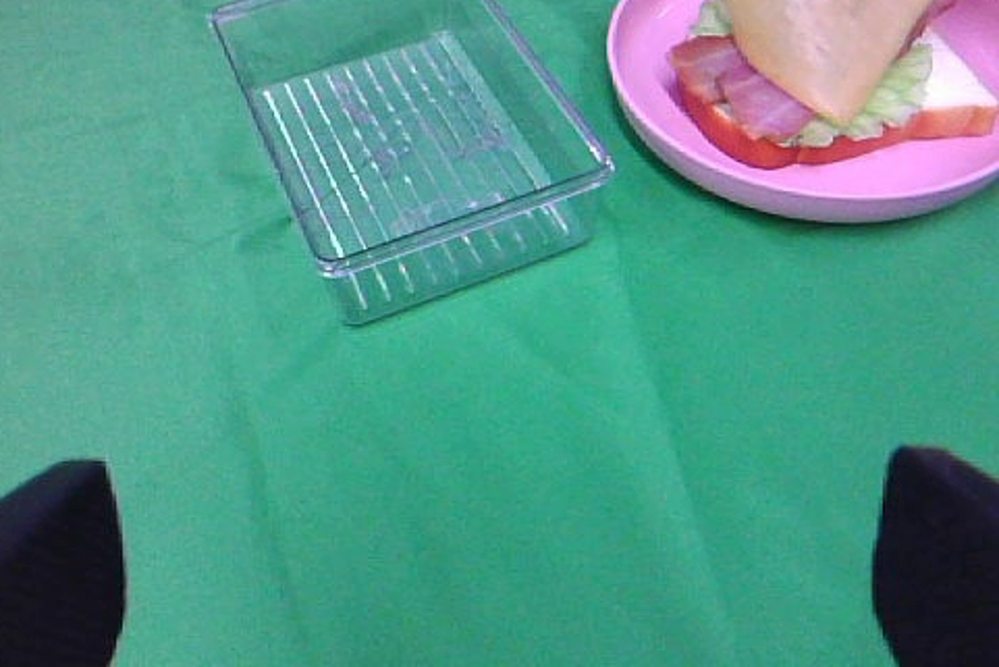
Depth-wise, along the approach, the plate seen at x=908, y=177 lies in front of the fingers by 357 millimetres.
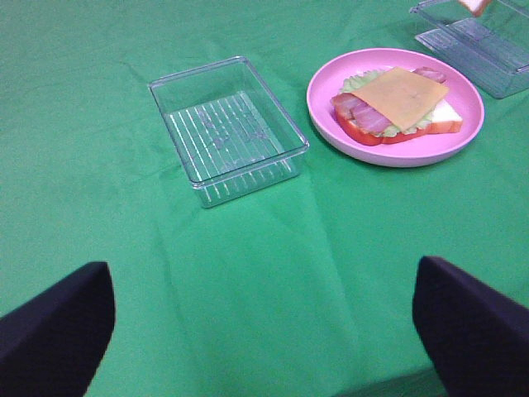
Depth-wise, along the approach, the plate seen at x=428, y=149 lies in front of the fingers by 356 millimetres.
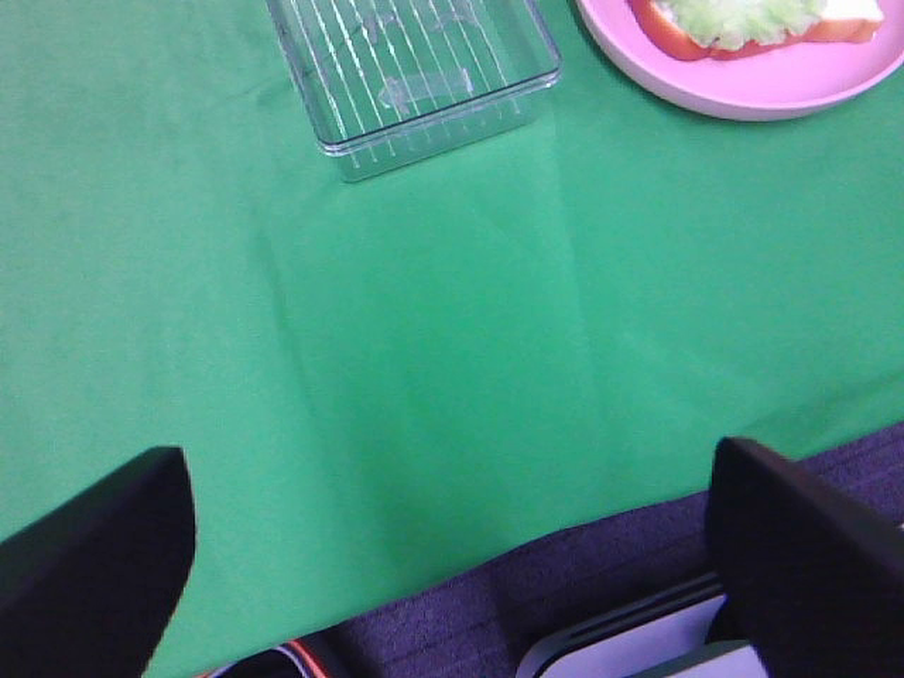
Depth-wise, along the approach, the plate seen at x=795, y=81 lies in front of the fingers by 322 millimetres.
